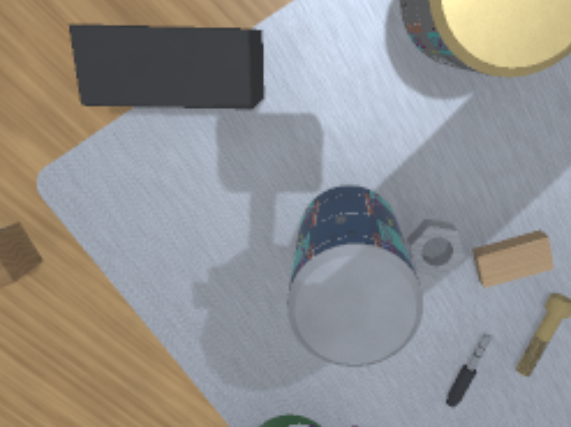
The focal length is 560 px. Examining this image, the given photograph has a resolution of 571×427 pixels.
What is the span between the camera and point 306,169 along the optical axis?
37.0 cm

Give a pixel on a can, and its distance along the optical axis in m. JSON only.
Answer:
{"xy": [352, 280], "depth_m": 0.258}

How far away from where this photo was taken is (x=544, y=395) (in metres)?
0.40

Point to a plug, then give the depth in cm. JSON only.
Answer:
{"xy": [468, 375], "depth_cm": 39.0}

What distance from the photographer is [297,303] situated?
26.3cm

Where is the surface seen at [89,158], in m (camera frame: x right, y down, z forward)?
(-0.124, -0.033, 0.379)

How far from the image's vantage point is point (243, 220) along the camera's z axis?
0.38 meters

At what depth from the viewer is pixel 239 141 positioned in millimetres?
368

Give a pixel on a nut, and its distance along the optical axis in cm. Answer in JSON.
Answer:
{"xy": [440, 259], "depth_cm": 37.1}

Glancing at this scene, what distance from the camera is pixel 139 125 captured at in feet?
1.22

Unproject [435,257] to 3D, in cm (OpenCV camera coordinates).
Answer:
(10.4, 3.1, 37.8)

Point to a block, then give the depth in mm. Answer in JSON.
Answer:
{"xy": [167, 65], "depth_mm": 300}

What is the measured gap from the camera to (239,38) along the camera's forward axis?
29.3 centimetres

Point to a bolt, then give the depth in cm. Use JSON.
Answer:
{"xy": [544, 331], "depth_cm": 37.3}

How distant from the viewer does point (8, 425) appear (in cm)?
44.6
